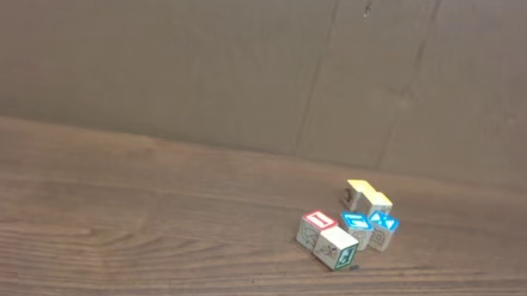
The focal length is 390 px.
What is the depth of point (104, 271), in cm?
33.6
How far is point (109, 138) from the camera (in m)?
0.566
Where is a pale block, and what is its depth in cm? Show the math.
Location: (337, 245)
Endpoints: (320, 234), (351, 261)
Size in the image = √((351 − 320)² + (261 − 234)²) = 41 px
True size ≈ 4.2 cm
Distance = focal length × true size / size in the image = 390 × 4.2 / 41 = 40.0 cm
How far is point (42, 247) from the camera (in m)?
0.348
